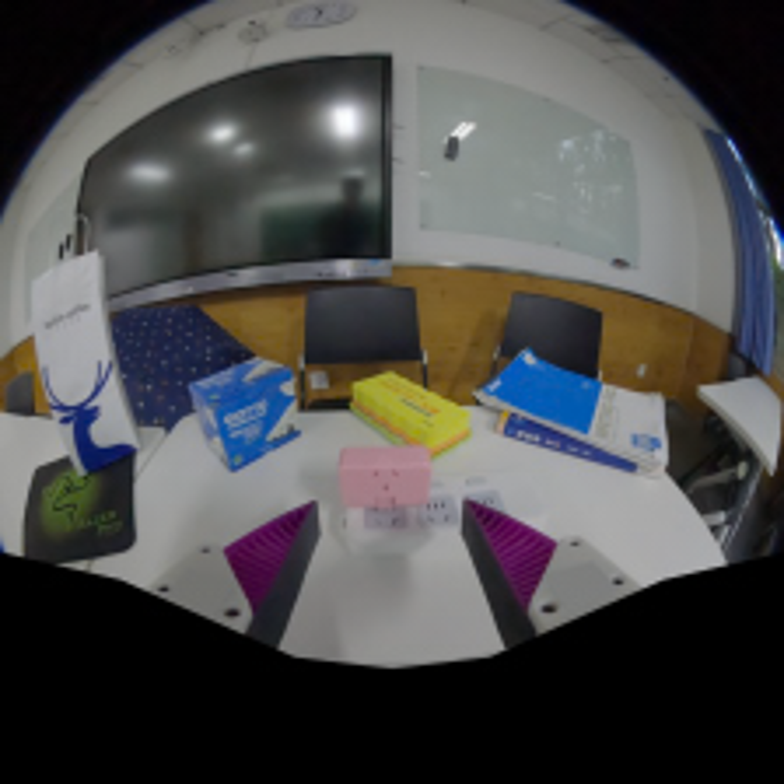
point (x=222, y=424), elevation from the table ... 2.7 inches
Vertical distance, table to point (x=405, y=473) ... 3.3 inches
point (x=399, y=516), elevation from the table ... 1.2 inches
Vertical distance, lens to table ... 8.9 inches
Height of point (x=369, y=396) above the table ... 1.6 inches
